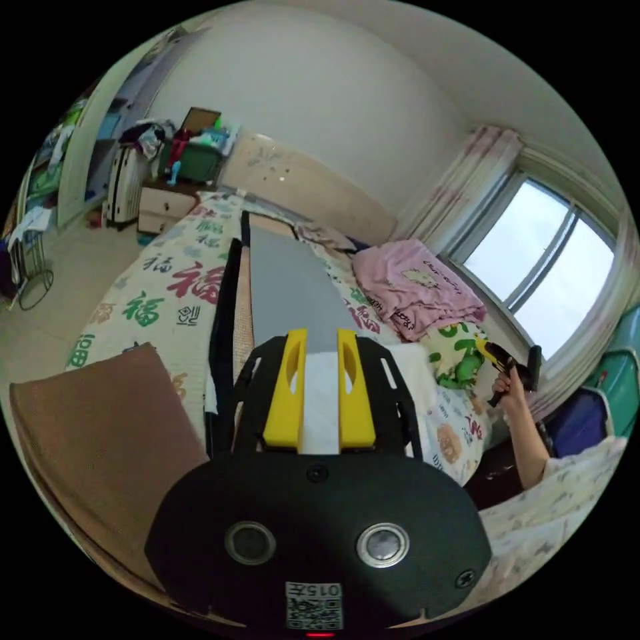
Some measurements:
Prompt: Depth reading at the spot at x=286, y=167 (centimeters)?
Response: 132.8 cm

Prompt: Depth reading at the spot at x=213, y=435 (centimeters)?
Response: 26.0 cm

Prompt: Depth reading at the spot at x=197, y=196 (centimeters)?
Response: 93.8 cm

